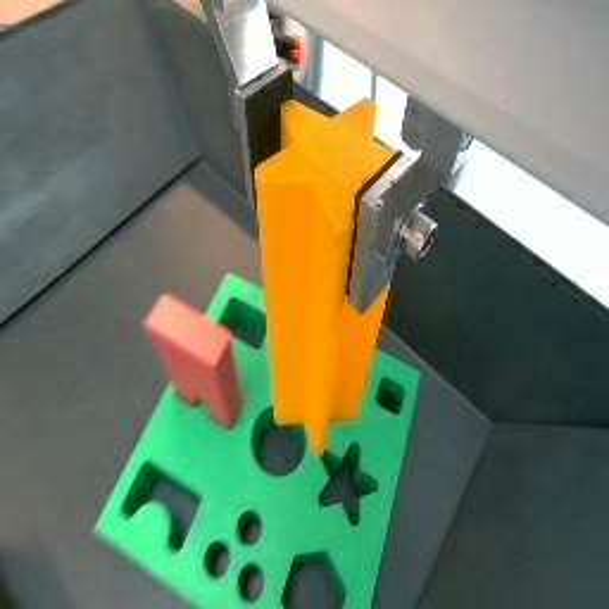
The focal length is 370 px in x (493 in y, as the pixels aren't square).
Operator: Camera-to-red block at column 191, row 360 range?
A) 22.4 in B) 11.1 in
Robot: B) 11.1 in
Operator: Which one is more distant from the lens: pixel column 231, row 591 or pixel column 134, row 336?
A) pixel column 231, row 591 B) pixel column 134, row 336
Robot: B) pixel column 134, row 336
Operator: Checking: how far is the red block at column 191, row 360 from pixel column 105, row 277?
A) 27.6 in B) 6.6 in C) 10.6 in D) 17.1 in
Robot: C) 10.6 in
Operator: I want to know how far pixel column 484, row 562 is from the camera.
A) 2.7 in B) 5.9 in C) 1.3 in D) 12.9 in
Robot: D) 12.9 in
Operator: Work out how far pixel column 179, row 353 is from the camera's viewpoint.
A) 11.2 in B) 18.2 in
Robot: A) 11.2 in
Operator: please estimate depth for pixel column 105, row 277
A) 37.3 in B) 19.0 in
Robot: B) 19.0 in
Operator: Let me know the depth of pixel column 310, row 545.
A) 12.4 in B) 5.3 in C) 8.1 in D) 19.0 in
Robot: A) 12.4 in
Operator: So is pixel column 457, row 574 further from the camera than 7 in, would you say?
A) No B) Yes
Robot: B) Yes
